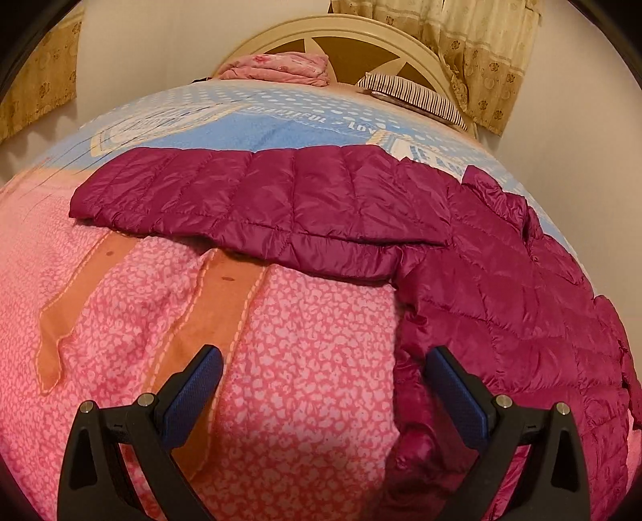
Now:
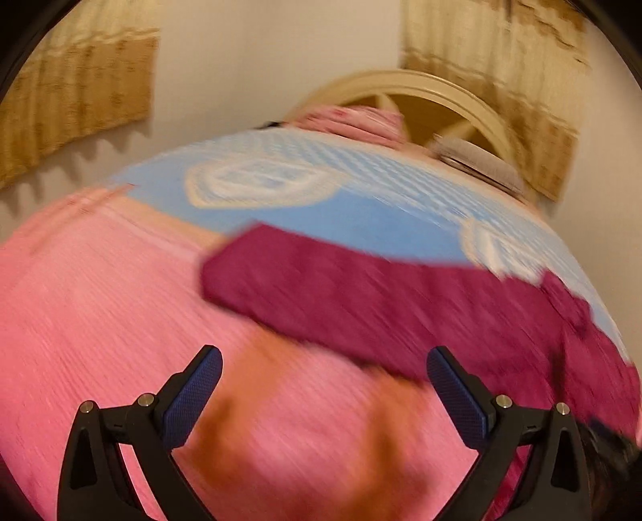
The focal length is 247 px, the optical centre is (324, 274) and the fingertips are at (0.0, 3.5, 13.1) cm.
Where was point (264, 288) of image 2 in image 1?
[118, 195]
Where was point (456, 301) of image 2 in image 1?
[329, 175]
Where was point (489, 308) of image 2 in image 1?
[378, 181]
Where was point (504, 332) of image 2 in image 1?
[402, 207]
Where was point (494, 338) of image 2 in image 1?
[385, 210]
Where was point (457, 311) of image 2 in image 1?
[329, 185]
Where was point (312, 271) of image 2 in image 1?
[169, 173]
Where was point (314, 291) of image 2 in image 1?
[163, 187]
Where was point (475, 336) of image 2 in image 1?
[352, 206]
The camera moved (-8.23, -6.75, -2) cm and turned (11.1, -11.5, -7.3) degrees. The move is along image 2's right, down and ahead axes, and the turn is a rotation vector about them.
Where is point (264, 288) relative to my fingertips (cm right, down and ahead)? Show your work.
In image 1: (118, 195)
Lens distortion: too large to triangulate
Depth: about 21.1 cm
Right of the camera = (x - centre x) * depth / focal length = (264 - 324) * 21.1 / 247 = -5.1 cm
Down from the camera = (y - centre y) * depth / focal length = (288 - 274) * 21.1 / 247 = 1.2 cm
Offset = (right, down, depth) - fingertips = (-5.1, 1.2, 21.1) - (0.0, 3.5, 13.1) = (-5.1, -2.3, 8.0) cm
Between the fingers? no
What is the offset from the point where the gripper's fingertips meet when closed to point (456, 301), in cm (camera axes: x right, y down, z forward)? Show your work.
In image 1: (329, 175)
Lens distortion: too large to triangulate
Depth: about 21.9 cm
Right of the camera: about 13.1 cm
Down from the camera: about 2.7 cm
Offset = (right, down, depth) - fingertips = (13.1, 2.7, 21.9) - (0.0, 3.5, 13.1) = (13.1, -0.8, 8.8) cm
Between the fingers? no
